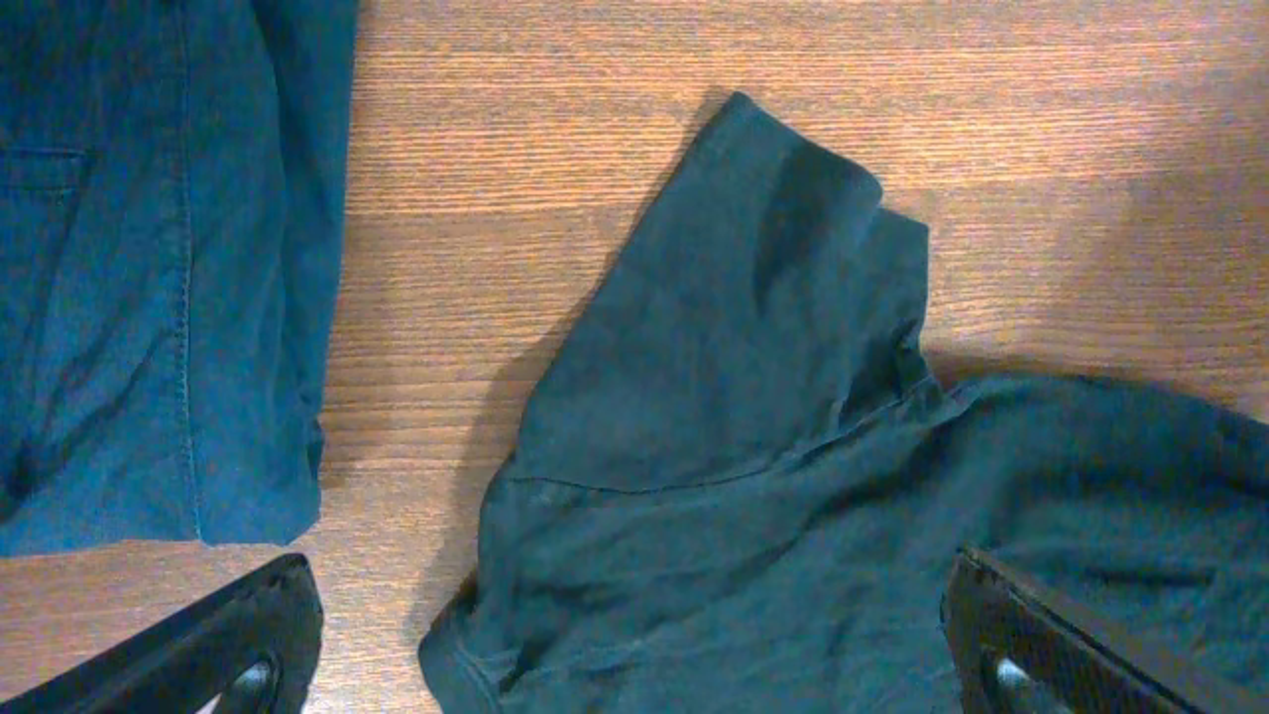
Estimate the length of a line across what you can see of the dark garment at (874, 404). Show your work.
Real size: about 30.1 cm
Edges: (528, 404), (1208, 404)
Size in the image = 1208 - 528 = 680 px
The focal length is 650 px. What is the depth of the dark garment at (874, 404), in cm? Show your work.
Depth = focal length * real size / size in the image = 650 * 30.1 / 680 = 28.8 cm
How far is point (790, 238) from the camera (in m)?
0.269
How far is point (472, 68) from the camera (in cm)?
25.9
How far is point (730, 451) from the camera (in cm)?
26.8
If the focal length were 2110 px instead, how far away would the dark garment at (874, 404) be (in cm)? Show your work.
Depth = focal length * real size / size in the image = 2110 * 30.1 / 680 = 93.4 cm
